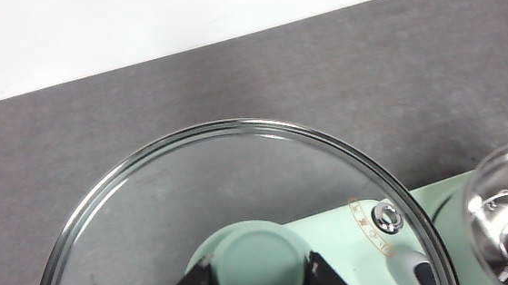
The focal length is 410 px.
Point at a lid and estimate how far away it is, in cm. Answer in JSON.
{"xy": [213, 186], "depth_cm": 19.1}
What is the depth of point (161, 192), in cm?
18.4
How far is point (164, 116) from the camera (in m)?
0.54
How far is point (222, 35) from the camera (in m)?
0.59
